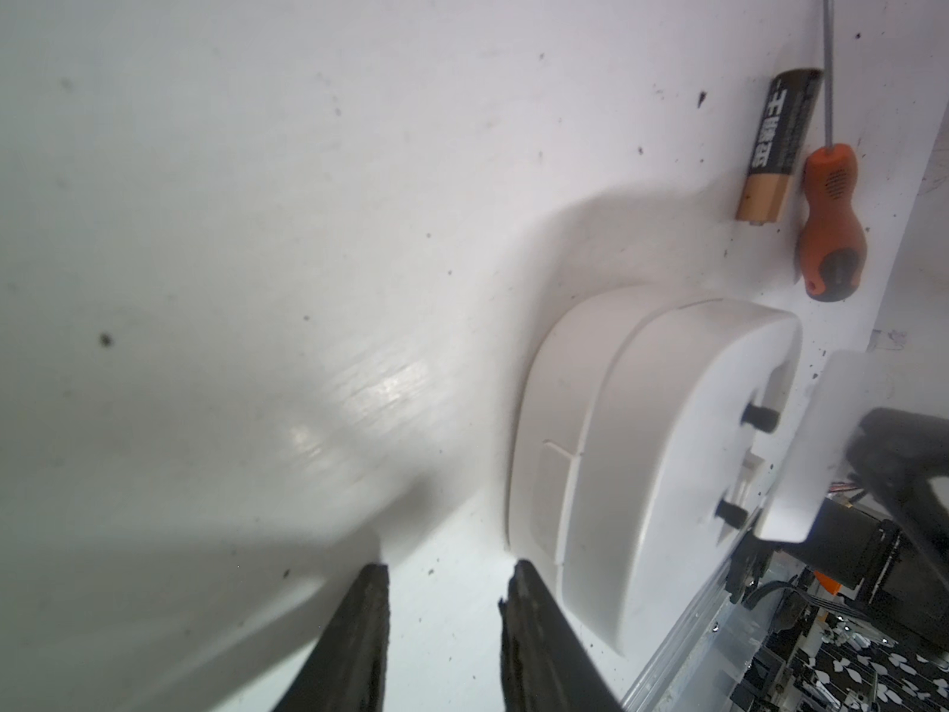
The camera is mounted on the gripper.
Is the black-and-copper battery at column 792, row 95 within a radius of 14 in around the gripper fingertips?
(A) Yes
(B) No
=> A
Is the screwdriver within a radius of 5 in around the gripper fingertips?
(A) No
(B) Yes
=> A
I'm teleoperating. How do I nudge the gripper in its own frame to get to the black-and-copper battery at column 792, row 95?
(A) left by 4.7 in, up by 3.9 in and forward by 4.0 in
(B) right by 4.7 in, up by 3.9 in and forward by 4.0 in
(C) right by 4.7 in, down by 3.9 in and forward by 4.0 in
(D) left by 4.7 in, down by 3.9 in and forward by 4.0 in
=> B
